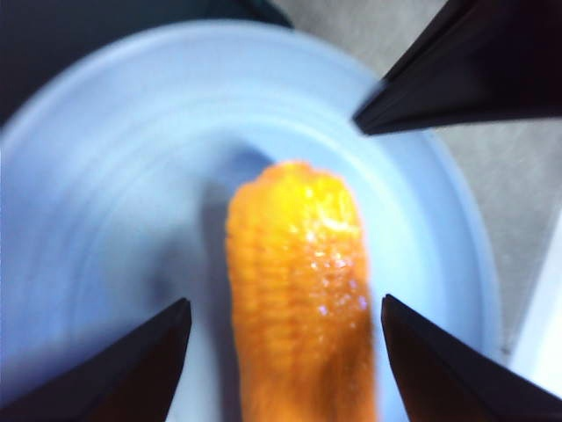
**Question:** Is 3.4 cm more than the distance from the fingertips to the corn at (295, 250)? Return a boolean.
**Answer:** true

